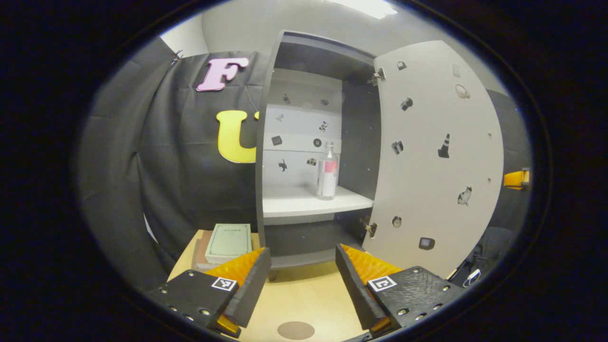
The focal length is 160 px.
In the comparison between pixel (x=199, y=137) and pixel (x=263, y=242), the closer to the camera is pixel (x=263, y=242).
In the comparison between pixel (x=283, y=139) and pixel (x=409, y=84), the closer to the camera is pixel (x=409, y=84).
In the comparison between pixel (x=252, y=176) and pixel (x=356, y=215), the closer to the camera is pixel (x=356, y=215).
